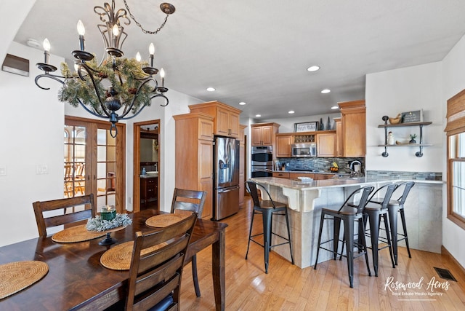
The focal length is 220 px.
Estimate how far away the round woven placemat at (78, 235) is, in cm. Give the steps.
Edges: (52, 241), (104, 231)
Actual size ≈ 36.8 cm
Size in the image = √((104 - 52)² + (241 - 231)²) = 53 px
Depth = focal length · actual size / size in the image = 220 · 36.8 / 53 = 152.8 cm
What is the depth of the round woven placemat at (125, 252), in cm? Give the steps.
Edges: (100, 262), (167, 243)
Actual size ≈ 39.1 cm
Size in the image = √((167 - 100)² + (262 - 243)²) = 70 px
Depth = focal length · actual size / size in the image = 220 · 39.1 / 70 = 122.9 cm
